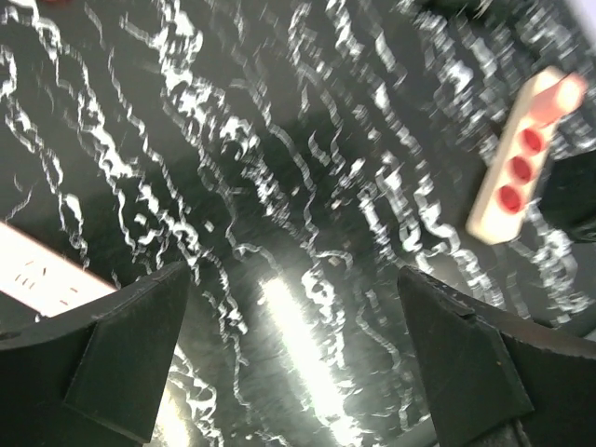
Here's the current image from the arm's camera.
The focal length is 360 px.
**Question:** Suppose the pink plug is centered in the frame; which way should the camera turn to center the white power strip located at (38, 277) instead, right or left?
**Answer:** Left

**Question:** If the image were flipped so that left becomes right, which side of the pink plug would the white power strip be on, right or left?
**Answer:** Right

